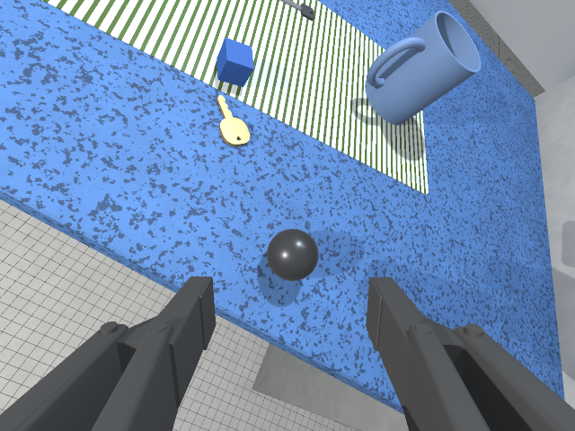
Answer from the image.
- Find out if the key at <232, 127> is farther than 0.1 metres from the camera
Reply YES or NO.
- YES
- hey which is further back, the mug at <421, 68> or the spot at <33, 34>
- the mug at <421, 68>
